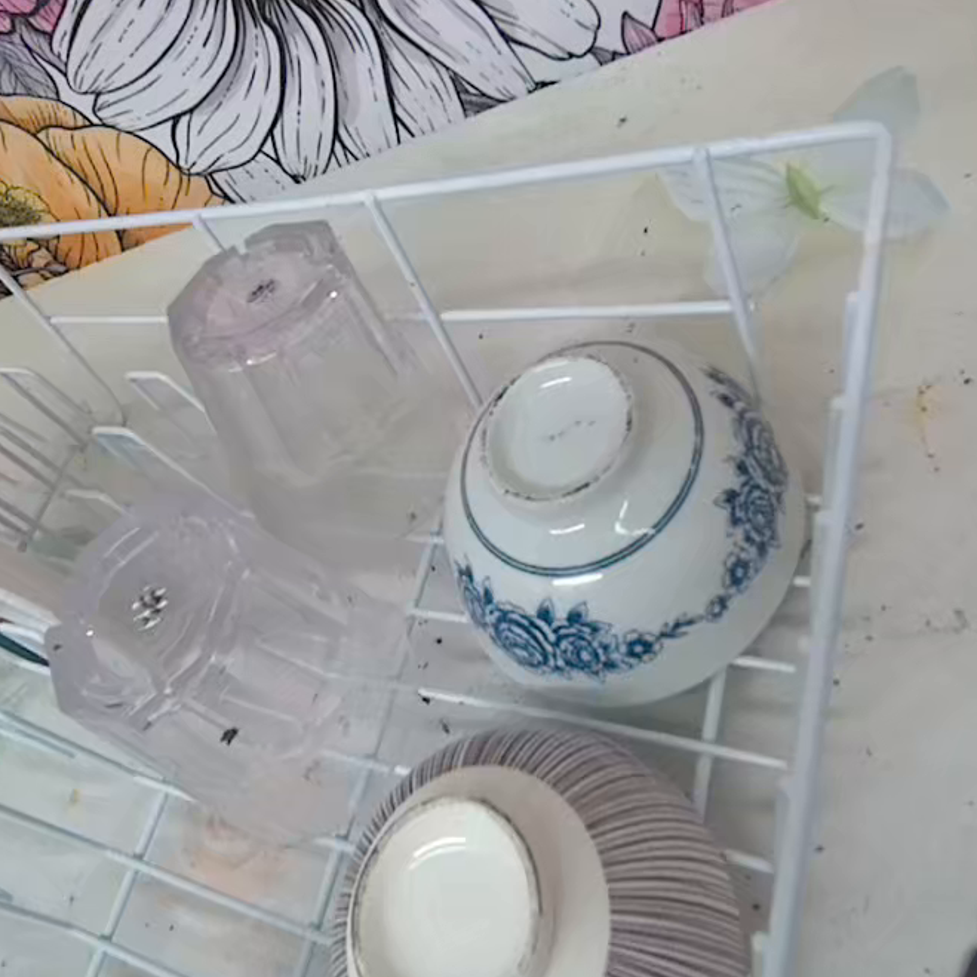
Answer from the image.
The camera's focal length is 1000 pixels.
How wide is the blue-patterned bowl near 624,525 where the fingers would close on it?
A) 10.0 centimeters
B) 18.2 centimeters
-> A) 10.0 centimeters
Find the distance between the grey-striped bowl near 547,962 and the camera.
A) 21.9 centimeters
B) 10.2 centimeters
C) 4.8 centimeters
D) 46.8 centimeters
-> A) 21.9 centimeters
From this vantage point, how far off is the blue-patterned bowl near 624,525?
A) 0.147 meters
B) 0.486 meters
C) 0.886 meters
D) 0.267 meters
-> D) 0.267 meters
